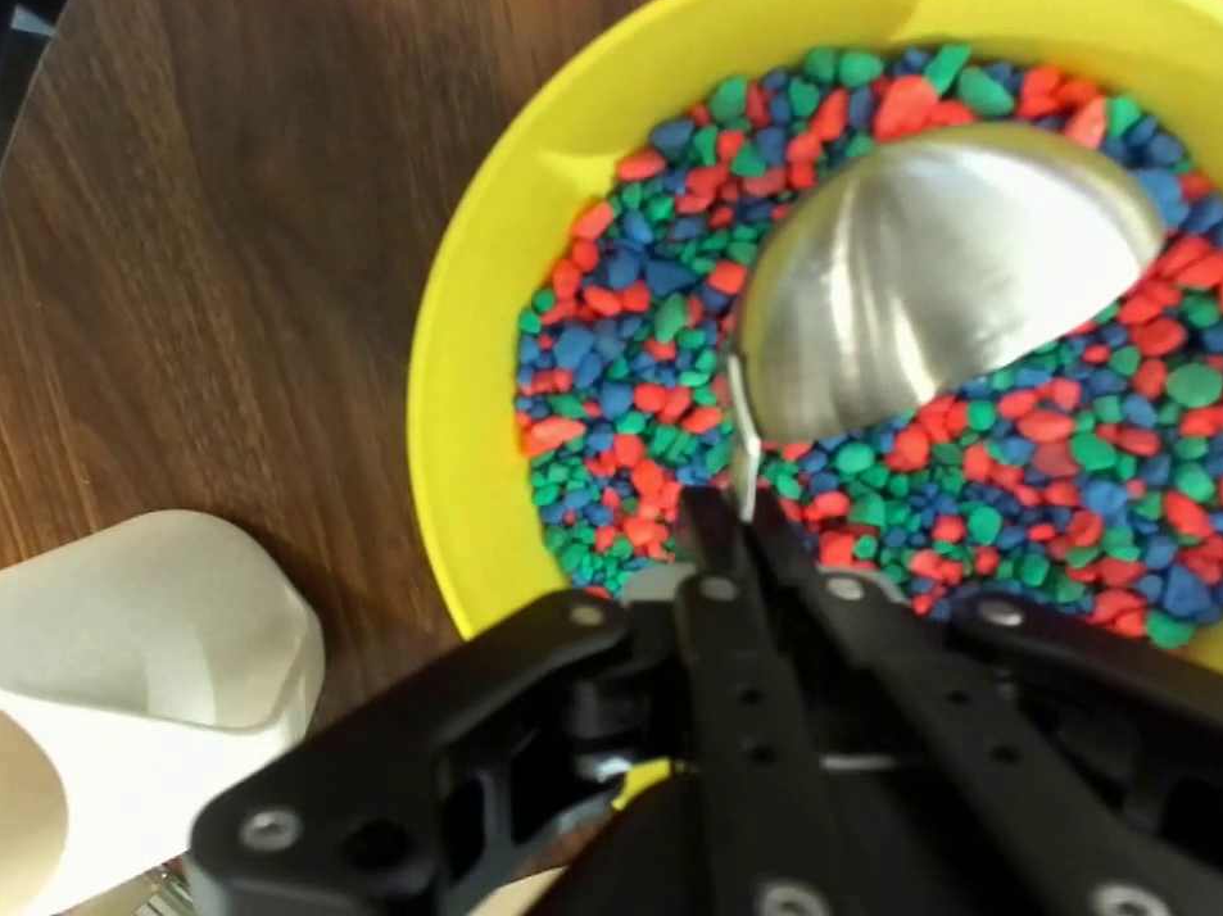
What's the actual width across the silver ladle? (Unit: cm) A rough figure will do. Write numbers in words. Three centimetres.
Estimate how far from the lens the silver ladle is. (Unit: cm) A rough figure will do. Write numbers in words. Thirteen centimetres.
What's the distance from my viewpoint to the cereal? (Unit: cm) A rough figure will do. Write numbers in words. Nineteen centimetres.
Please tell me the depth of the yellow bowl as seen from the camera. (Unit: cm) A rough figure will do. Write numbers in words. Twenty centimetres.
